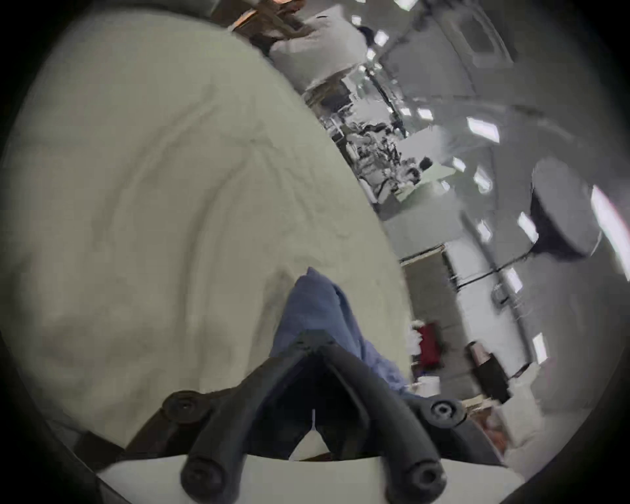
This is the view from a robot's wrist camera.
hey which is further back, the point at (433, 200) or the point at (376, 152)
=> The point at (376, 152)
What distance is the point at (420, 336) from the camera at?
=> 90.5 centimetres
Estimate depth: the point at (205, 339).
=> 10.9 centimetres
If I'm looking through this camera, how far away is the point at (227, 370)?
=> 11.1 centimetres
